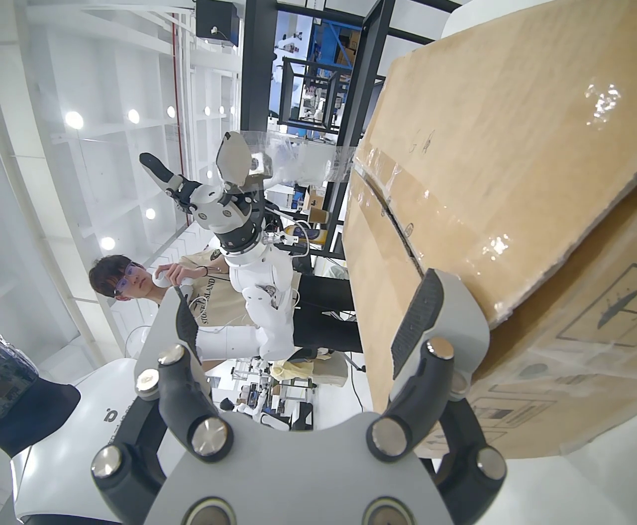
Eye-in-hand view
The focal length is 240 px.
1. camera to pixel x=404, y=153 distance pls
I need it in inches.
approx. 7.2 inches
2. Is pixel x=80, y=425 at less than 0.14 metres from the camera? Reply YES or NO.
NO
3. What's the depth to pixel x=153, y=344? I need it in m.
approx. 0.085 metres
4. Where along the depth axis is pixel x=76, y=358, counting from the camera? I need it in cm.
approx. 210.4 centimetres
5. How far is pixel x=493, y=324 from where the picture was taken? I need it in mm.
approx. 84 millimetres
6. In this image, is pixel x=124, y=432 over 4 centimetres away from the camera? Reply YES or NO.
YES
